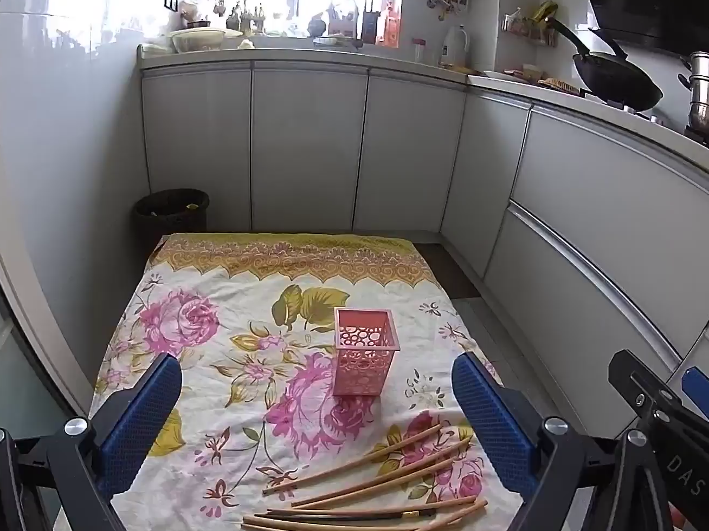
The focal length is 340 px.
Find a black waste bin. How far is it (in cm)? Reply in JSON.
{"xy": [169, 202], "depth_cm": 110.3}
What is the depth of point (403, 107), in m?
1.104
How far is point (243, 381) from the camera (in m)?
0.443
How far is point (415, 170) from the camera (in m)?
1.247
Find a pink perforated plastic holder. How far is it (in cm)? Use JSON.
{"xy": [365, 368], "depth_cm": 40.6}
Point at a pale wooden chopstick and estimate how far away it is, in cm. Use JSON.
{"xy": [428, 432], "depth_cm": 38.0}
